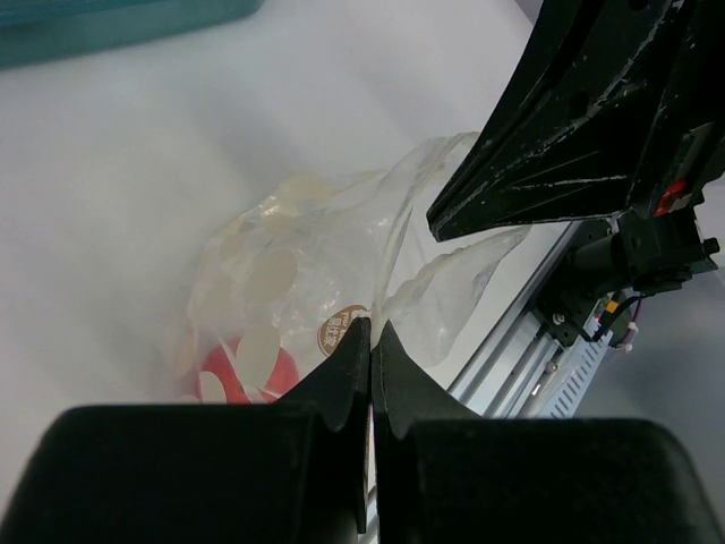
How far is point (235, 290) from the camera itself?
13.38 inches

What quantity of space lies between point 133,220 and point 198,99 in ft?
0.401

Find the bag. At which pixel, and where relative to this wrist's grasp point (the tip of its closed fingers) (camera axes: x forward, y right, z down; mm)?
(341,273), offset (235, -24, -18)

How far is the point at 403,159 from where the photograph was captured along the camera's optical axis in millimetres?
449

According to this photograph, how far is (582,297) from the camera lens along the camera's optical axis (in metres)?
0.507

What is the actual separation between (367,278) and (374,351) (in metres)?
0.284

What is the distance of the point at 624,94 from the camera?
136 millimetres

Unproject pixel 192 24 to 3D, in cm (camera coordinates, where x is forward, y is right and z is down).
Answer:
(37.1, -14.9, -21.0)

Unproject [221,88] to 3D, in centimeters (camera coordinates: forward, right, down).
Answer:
(38.3, -12.8, -16.0)

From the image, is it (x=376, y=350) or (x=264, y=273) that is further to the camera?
(x=264, y=273)

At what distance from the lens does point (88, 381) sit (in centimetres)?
28.4

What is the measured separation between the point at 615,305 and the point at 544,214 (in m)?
0.420

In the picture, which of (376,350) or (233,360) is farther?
(233,360)

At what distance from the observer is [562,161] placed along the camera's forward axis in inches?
6.59

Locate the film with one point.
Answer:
(244, 367)

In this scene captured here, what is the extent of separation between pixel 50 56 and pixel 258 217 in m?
0.187

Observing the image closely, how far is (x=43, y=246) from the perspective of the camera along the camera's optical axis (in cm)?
29.2

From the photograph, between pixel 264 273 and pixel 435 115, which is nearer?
pixel 264 273

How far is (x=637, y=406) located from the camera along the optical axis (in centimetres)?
52.2
